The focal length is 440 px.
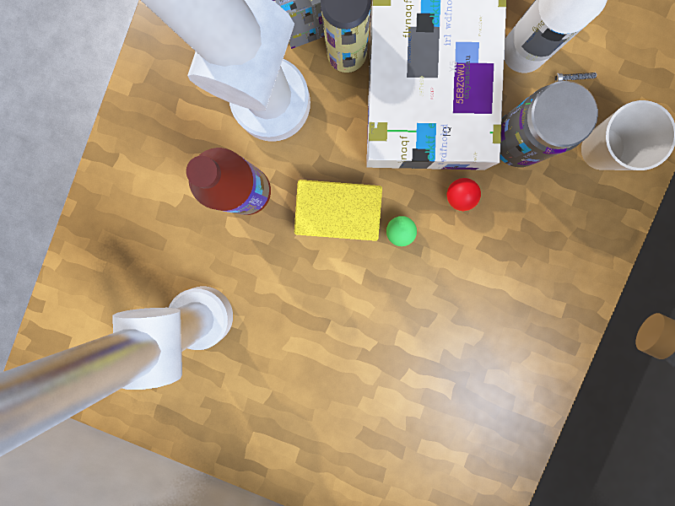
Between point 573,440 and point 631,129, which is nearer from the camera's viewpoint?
point 631,129

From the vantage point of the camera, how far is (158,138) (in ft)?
1.989

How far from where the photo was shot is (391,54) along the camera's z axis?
0.531m

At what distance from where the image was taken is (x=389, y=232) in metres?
0.571

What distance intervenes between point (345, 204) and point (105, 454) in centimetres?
45.5

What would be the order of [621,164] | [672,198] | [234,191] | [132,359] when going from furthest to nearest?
[672,198], [621,164], [234,191], [132,359]

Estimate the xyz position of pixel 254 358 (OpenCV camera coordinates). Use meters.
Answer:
(-0.115, 0.147, 0.615)

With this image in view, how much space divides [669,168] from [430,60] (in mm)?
354

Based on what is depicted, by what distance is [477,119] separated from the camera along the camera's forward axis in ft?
1.741

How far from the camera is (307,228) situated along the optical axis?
0.572 metres

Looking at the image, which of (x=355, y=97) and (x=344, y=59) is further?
(x=355, y=97)

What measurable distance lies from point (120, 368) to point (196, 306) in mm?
196

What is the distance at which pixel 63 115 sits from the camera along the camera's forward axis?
61.51 inches

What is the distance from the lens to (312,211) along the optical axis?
571 mm

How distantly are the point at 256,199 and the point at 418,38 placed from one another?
0.899 ft

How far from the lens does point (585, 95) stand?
0.462 m

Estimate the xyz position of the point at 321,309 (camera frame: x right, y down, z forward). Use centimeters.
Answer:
(-2.1, 7.7, 60.9)
